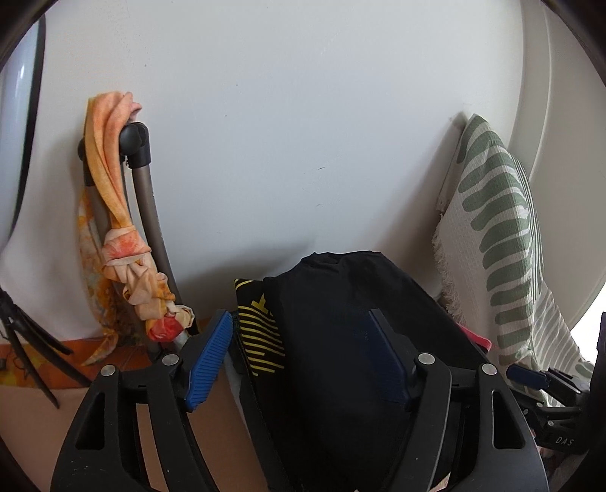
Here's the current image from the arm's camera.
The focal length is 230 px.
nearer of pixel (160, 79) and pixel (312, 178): Pixel (160, 79)
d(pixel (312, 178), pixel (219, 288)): 20.0 cm
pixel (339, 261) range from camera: 27.5 cm
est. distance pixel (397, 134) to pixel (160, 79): 32.0 cm
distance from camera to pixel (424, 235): 50.6 cm
